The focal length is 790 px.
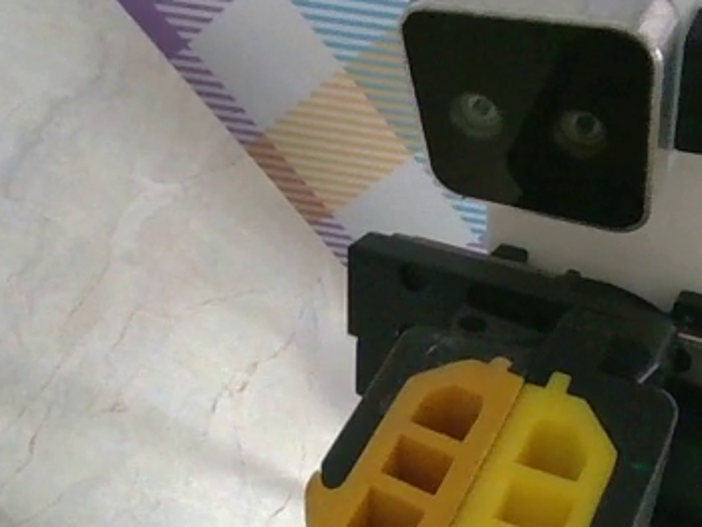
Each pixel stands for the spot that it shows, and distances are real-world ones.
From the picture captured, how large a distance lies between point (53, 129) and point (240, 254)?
0.138 metres

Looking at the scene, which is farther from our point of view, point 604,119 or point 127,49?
point 127,49

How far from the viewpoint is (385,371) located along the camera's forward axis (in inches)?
5.55

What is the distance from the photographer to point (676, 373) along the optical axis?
0.151 metres

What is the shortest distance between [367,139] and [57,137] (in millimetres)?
260

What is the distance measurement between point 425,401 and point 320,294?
44.3 cm

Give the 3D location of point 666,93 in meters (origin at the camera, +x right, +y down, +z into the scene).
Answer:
(0.046, -0.025, 0.116)

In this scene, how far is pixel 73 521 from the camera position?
335 millimetres

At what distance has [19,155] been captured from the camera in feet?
1.376

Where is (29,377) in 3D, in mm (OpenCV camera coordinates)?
(-145, 51, 356)

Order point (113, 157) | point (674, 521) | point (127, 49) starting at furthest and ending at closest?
point (127, 49) > point (113, 157) > point (674, 521)

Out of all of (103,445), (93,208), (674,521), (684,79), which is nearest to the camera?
(684,79)

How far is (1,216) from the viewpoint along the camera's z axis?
0.391 m

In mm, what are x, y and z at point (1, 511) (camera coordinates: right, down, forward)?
(-141, 100, 314)

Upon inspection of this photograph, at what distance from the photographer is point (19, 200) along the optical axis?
1.329 ft

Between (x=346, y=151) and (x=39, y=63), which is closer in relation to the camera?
(x=39, y=63)

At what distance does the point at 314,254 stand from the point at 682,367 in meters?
0.456

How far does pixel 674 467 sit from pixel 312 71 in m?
0.513

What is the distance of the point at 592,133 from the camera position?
12.6 centimetres

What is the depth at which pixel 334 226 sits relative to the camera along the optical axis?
680 millimetres

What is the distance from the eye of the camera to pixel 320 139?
2.123 feet

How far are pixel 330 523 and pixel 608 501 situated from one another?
4.3cm
